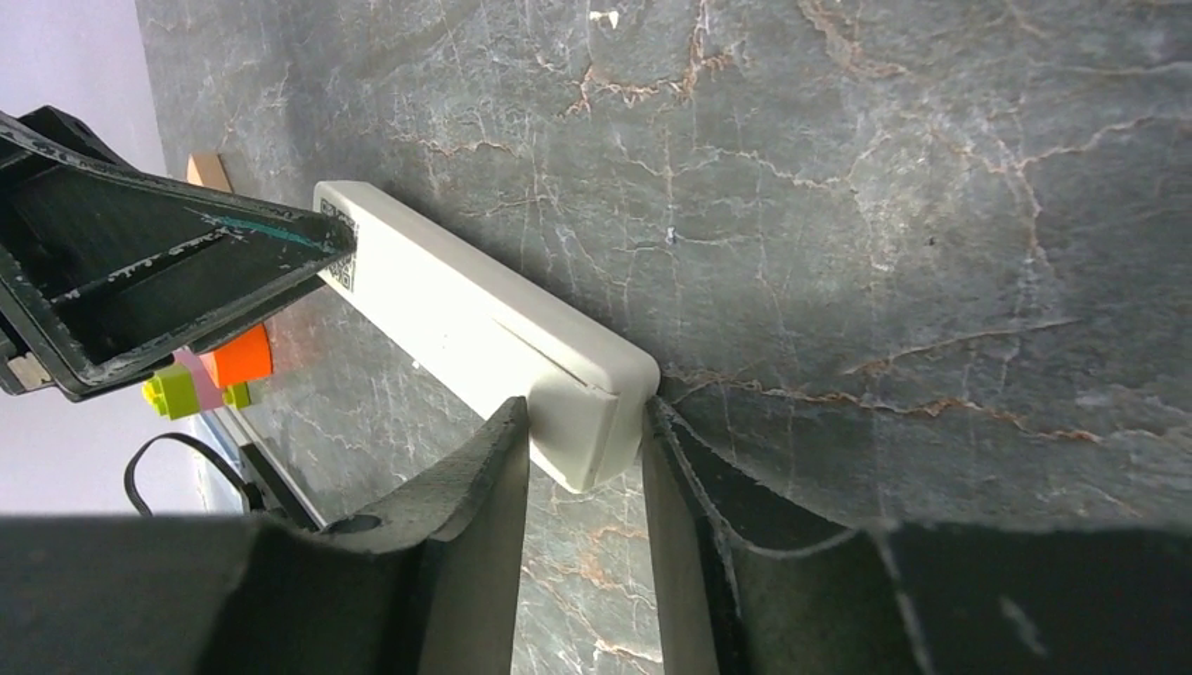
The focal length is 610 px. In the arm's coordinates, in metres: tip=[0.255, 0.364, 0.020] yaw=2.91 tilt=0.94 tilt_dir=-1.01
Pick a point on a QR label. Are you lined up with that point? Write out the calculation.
QR label: pixel (340, 270)
Spot straight below the gripper: (586, 407)
Offset right in the image ~ -0.111 m
Offset up in the image ~ 0.021 m
Image right, in the arm's axes = (cos(yaw), sin(yaw)) = (cos(2.91), sin(2.91)) = (-0.973, 0.230)
Image up, in the arm's axes = (-sin(yaw), cos(yaw)) = (-0.230, -0.973)
Move = offset right * image right + offset up * image up = -0.111 * (-0.973, 0.230) + 0.021 * (-0.230, -0.973) = (0.103, -0.046) m
Target = tip + move = (0.255, 0.364) + (0.103, -0.046) = (0.358, 0.318) m
Distance to move = sqrt(0.103**2 + (-0.046)**2) = 0.113 m
Lined up (within 0.02 m)? 0.113 >= 0.02, so no
